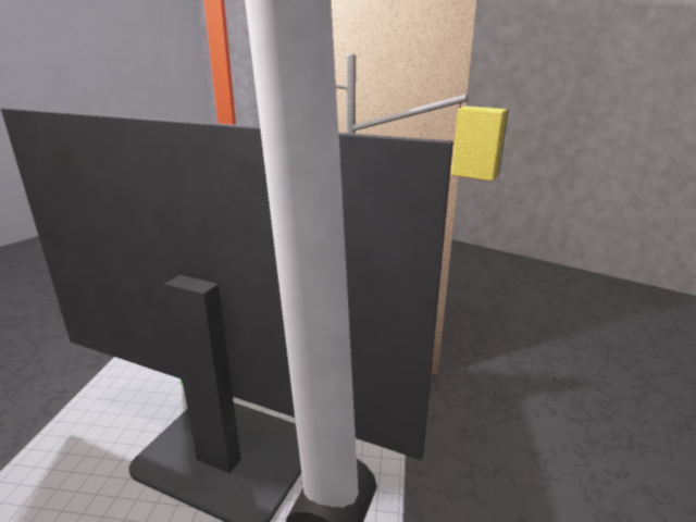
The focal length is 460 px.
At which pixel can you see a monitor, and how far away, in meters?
(223, 287), 0.517 meters

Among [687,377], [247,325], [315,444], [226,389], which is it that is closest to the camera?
[315,444]

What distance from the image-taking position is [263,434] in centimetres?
67.0

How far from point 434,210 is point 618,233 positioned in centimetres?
261.6

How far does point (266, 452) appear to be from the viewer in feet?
2.097

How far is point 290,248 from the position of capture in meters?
0.289

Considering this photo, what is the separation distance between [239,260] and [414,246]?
0.644ft

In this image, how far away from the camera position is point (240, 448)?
2.119 ft

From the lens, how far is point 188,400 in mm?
583

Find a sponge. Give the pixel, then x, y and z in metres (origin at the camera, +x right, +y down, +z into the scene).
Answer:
[479, 143], at (0.187, -0.169, 0.658)

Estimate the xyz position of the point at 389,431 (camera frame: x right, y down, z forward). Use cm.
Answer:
(4.5, 18.4, 49.8)

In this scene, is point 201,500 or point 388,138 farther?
point 201,500

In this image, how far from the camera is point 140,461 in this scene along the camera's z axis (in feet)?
2.051

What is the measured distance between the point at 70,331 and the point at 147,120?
38.8 centimetres

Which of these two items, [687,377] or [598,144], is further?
[598,144]

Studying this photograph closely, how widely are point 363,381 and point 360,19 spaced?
1.214 m

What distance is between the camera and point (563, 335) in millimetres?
2107

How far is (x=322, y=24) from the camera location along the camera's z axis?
245 mm

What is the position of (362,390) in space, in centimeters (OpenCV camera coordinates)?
(1.6, 13.9, 49.2)
